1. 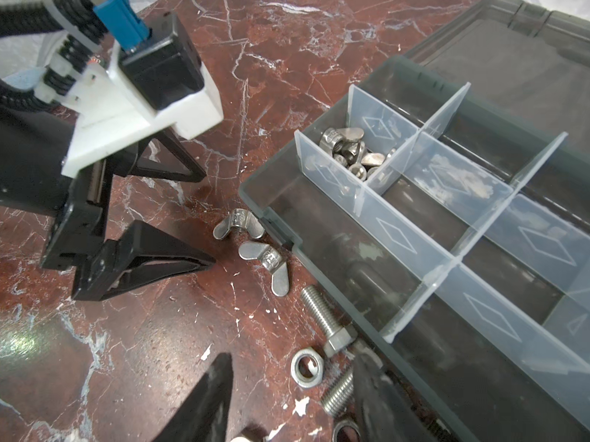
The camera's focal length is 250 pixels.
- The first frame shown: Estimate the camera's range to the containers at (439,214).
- roughly 0.225 meters
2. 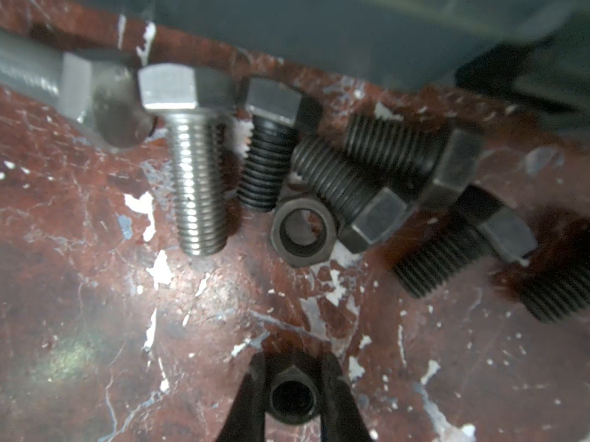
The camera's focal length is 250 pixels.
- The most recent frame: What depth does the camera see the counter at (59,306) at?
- roughly 0.098 meters
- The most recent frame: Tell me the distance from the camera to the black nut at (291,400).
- roughly 0.094 meters
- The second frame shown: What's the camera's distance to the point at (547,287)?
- roughly 0.079 meters
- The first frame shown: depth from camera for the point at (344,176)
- roughly 0.193 meters
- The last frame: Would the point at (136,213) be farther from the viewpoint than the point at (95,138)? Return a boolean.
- true
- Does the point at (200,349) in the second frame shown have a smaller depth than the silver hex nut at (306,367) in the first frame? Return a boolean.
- true
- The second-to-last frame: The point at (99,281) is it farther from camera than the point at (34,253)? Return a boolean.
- false
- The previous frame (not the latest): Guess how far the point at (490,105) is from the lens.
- roughly 0.216 meters
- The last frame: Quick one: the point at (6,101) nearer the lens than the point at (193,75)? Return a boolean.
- false
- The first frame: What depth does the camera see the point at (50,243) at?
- roughly 0.143 meters
